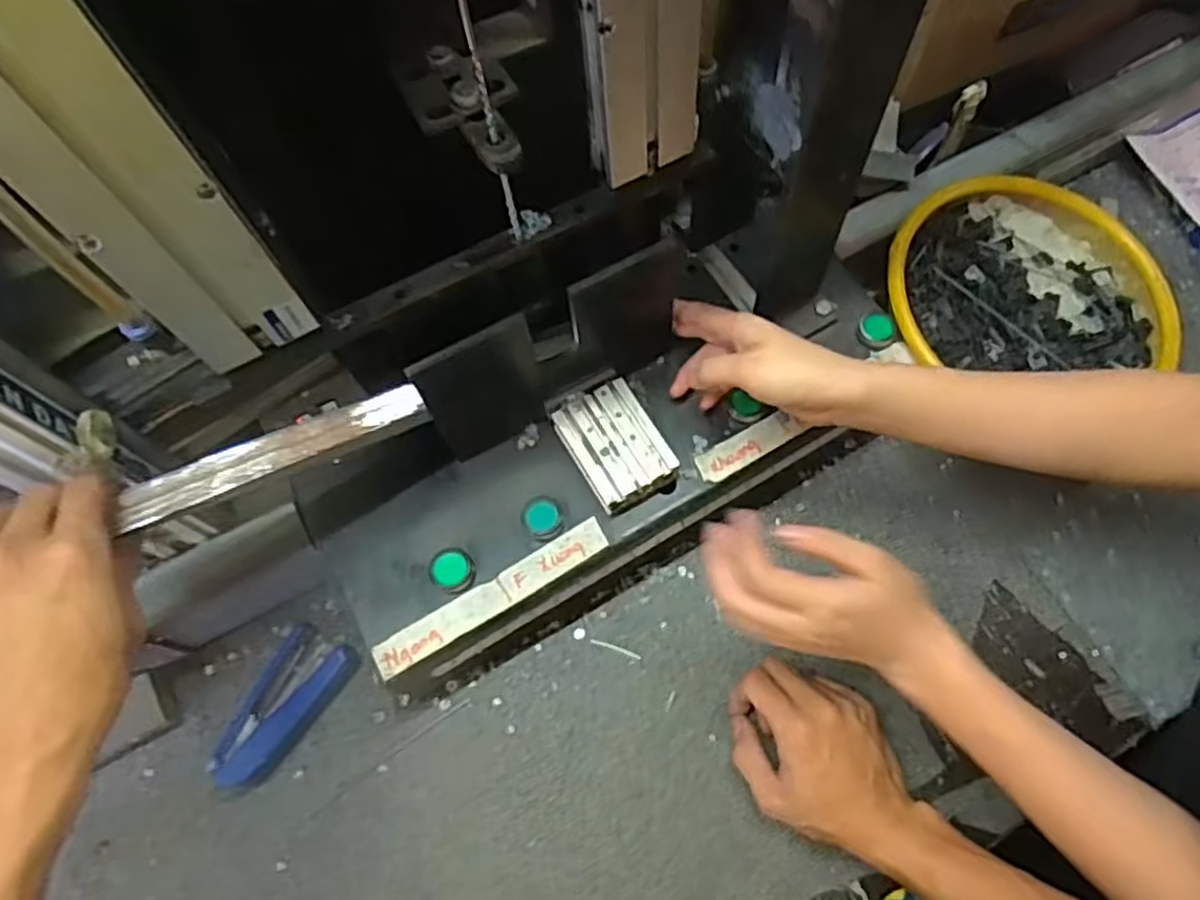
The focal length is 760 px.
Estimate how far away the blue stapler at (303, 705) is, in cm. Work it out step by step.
Edges: (341, 642), (230, 789)
Real span: about 13.2 cm
Span in the image = sqrt((341 - 230)^2 + (789 - 642)^2) = 184 px
Distance = focal length * real span / span in the image = 760 * 13.2 / 184 = 54.5 cm
